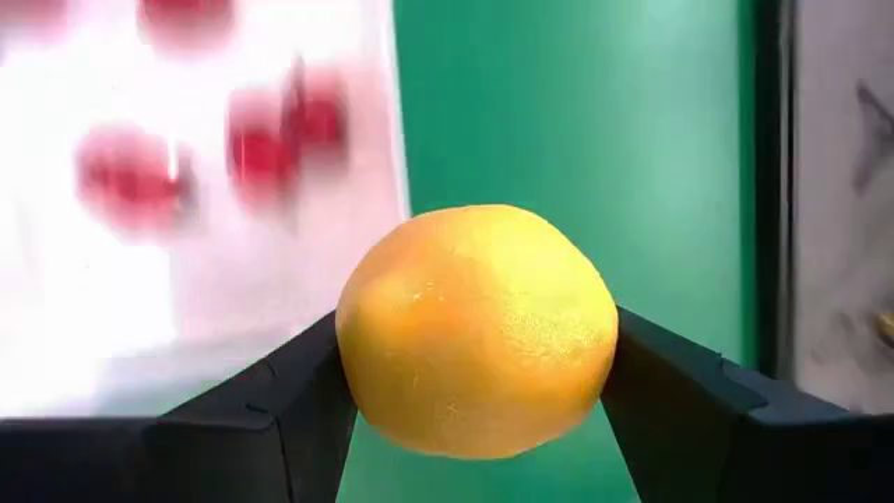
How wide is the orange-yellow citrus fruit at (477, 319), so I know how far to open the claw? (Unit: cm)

To grasp the orange-yellow citrus fruit at (477, 319), the gripper must open about 5.3 cm.

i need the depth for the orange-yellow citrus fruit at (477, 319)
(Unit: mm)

From the viewpoint of this photo, the orange-yellow citrus fruit at (477, 319) is 78 mm away.

